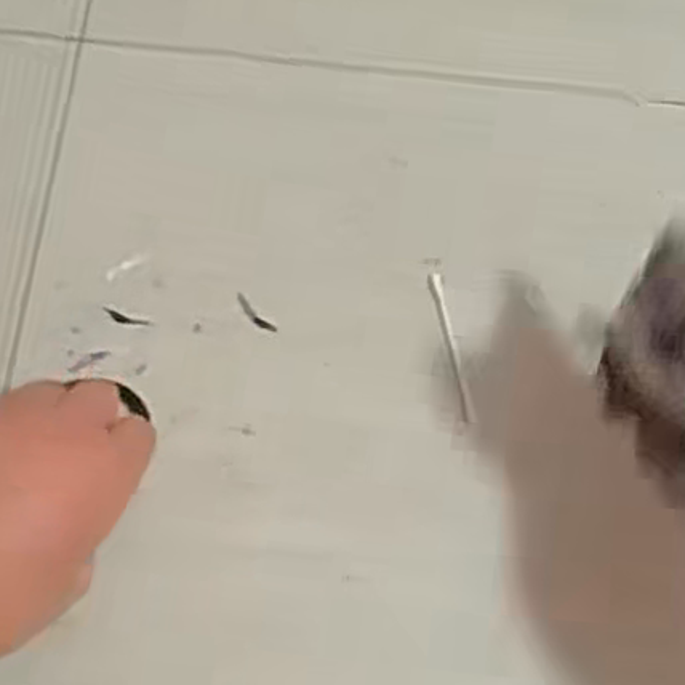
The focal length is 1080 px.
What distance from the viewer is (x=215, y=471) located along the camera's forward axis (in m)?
0.49

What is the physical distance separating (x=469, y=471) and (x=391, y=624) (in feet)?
0.26

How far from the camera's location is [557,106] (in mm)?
522

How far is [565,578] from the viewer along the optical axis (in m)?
0.49

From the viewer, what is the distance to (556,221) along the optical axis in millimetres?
511

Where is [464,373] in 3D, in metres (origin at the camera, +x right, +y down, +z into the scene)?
(0.056, 0.014, 0.496)

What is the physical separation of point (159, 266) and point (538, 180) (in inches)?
7.31

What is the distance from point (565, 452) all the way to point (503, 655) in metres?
0.10

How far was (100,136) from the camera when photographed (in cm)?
53.3

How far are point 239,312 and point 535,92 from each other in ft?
0.60

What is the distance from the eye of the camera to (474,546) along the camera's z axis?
493 mm

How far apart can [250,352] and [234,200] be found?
0.254ft

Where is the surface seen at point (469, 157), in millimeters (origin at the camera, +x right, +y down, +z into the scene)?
(62, -90, 524)

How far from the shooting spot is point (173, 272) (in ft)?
1.68

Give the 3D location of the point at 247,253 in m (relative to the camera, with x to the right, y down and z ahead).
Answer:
(-0.045, -0.042, 0.515)

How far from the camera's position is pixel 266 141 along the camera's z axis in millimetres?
532

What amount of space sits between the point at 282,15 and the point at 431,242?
25.1 centimetres

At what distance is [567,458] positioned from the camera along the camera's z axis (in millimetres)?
493
